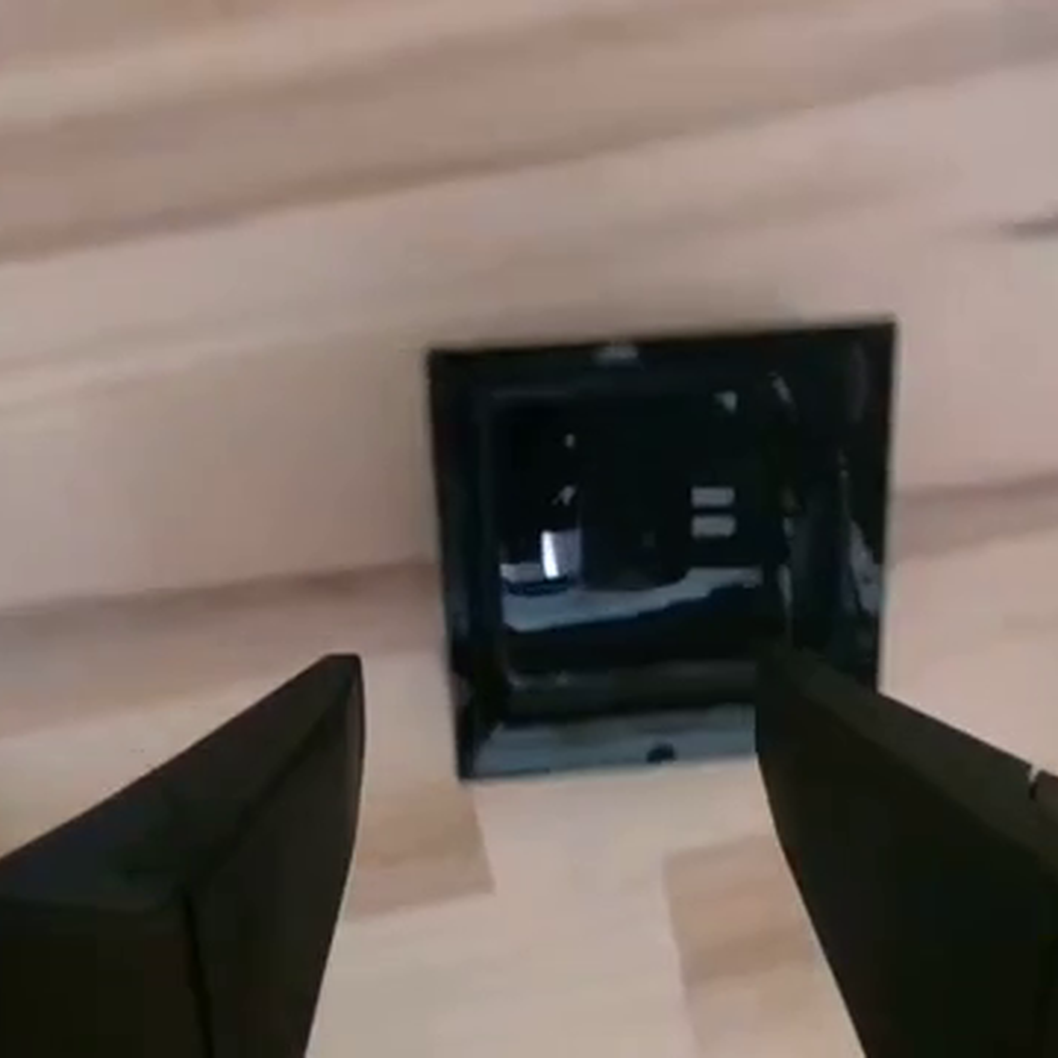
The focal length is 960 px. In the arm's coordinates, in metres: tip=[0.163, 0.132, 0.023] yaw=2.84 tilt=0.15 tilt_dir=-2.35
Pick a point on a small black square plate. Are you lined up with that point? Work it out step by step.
Small black square plate: pixel (665, 465)
Where the gripper would land: (537, 630)
Error right in the image ~ 0.017 m
Error up in the image ~ 0.024 m
Image right, in the arm's axes = (cos(yaw), sin(yaw)) = (cos(2.84), sin(2.84)) = (-0.955, 0.297)
Image up, in the arm's axes = (-sin(yaw), cos(yaw)) = (-0.297, -0.955)
Move = error right * image right + error up * image up = 0.017 * (-0.955, 0.297) + 0.024 * (-0.297, -0.955) = (-0.023, -0.018) m
Goal = tip + move = (0.163, 0.132) + (-0.023, -0.018) = (0.140, 0.114) m
Length of the move = sqrt((-0.023)**2 + (-0.018)**2) = 0.029 m
Lined up (within 0.02 m)? 0.029 >= 0.02, so no
